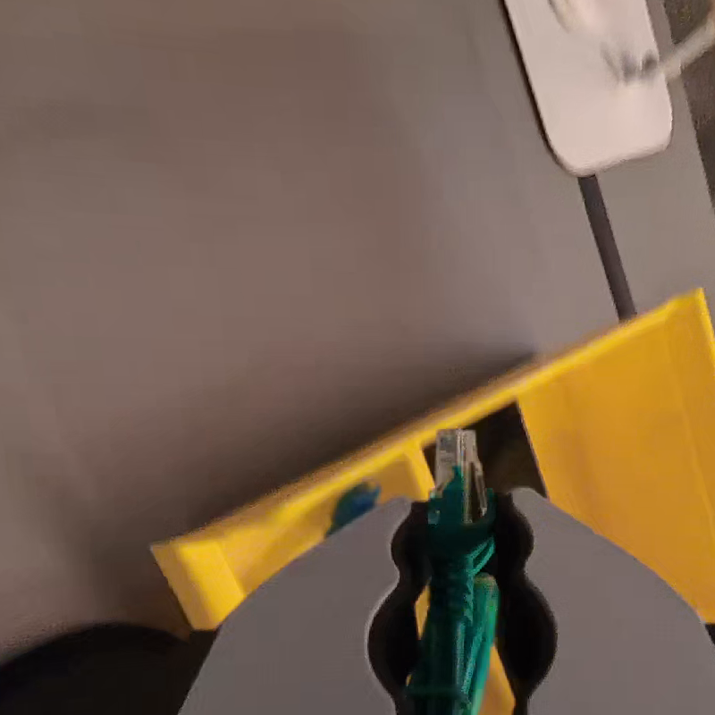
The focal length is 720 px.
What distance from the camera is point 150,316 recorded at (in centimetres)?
32.5

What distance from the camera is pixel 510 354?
1.459 ft

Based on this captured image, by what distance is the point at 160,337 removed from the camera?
0.325 meters

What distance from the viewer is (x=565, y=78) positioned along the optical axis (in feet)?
1.697

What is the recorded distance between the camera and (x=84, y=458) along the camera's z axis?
11.63 inches

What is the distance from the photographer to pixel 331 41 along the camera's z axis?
41.2 centimetres

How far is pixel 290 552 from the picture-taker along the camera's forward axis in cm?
32.8

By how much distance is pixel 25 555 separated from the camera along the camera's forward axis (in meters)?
0.275

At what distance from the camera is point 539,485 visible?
0.316 meters
